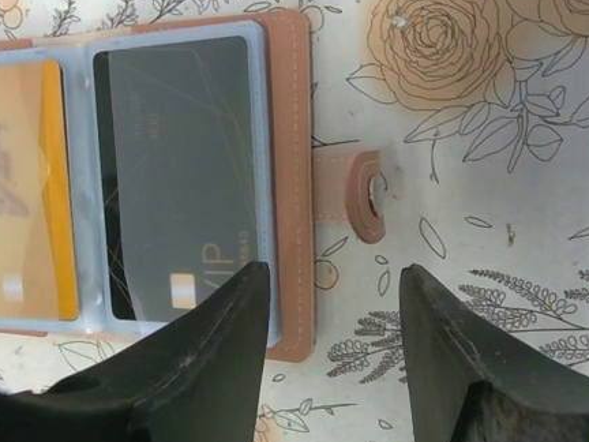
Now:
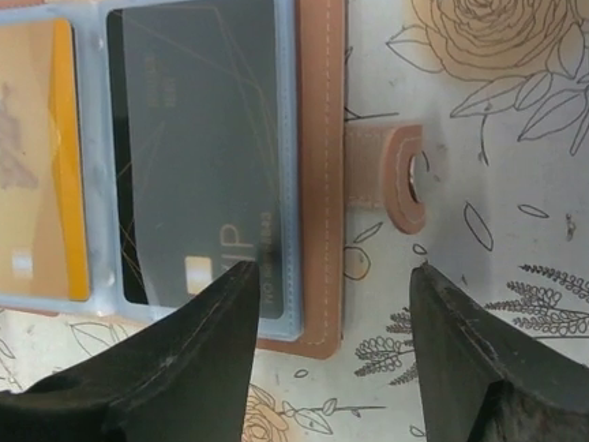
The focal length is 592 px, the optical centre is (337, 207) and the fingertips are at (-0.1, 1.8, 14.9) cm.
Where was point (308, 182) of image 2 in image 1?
[281, 203]
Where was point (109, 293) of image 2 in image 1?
[97, 312]
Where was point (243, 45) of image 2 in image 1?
[220, 83]
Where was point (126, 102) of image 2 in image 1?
[112, 136]
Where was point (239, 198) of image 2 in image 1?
[218, 219]
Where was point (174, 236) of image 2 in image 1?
[160, 256]
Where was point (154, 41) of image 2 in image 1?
[139, 80]
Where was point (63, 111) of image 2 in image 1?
[52, 144]
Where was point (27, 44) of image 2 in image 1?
[18, 83]
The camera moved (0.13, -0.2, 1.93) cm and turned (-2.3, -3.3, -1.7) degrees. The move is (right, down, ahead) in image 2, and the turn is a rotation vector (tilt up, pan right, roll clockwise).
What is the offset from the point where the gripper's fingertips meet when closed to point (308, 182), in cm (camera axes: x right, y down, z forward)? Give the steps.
Match in image 1: (281, 203)
Lens distortion: small
Corrected for the turn = (281, 203) rotated by (2.3, 3.3, 1.7) degrees = (316, 178)
Parallax in x = 316 - 308 = 8 px, too small to triangulate
Estimated depth ≈ 15.4 cm
Right of the camera = (x - centre x) * depth / focal length = (308 - 337) * 15.4 / 592 = -0.8 cm
Down from the camera = (y - centre y) * depth / focal length = (182 - 207) * 15.4 / 592 = -0.7 cm
Offset = (right, down, depth) - fingertips = (-0.8, -0.7, 15.4) - (-0.1, 1.8, 14.9) = (-0.7, -2.5, 0.5) cm
Between the fingers? no
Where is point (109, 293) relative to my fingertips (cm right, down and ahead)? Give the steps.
Match in image 1: (97, 312)
Lens distortion: small
Corrected for the turn = (97, 312) rotated by (2.3, 3.3, 1.7) degrees = (135, 279)
Parallax in x = 135 - 109 = 26 px
Pixels from centre = 135 - 337 = -202 px
Depth = (focal length * move right - pixels from centre * move ahead) / parallax = (592 * 0.13 - (-202) * 1.93) / 26 = (76.96 - (-389.86)) / 26 = 466.82 / 26 = 18.0 cm
Right of the camera = (x - centre x) * depth / focal length = (109 - 337) * 18.0 / 592 = -6.9 cm
Down from the camera = (y - centre y) * depth / focal length = (293 - 207) * 18.0 / 592 = 2.6 cm
Offset = (right, down, depth) - fingertips = (-6.9, 2.6, 18.0) - (-0.1, 1.8, 14.9) = (-6.8, 0.8, 3.1) cm
Between the fingers? no
